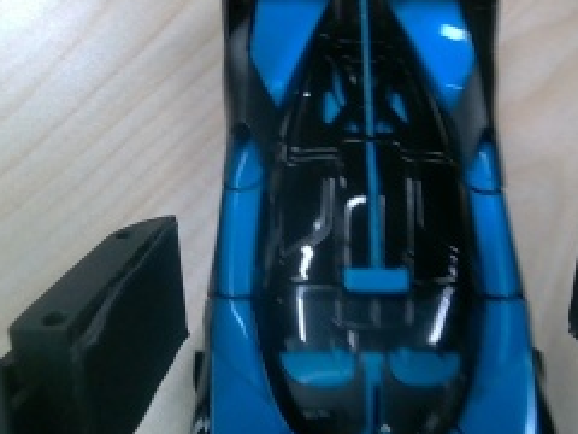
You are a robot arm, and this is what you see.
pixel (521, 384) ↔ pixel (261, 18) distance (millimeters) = 90
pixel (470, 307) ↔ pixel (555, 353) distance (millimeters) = 38
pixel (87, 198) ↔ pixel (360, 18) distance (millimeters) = 83
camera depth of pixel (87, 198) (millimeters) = 141
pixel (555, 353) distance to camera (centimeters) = 12.2
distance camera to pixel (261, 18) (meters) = 0.110
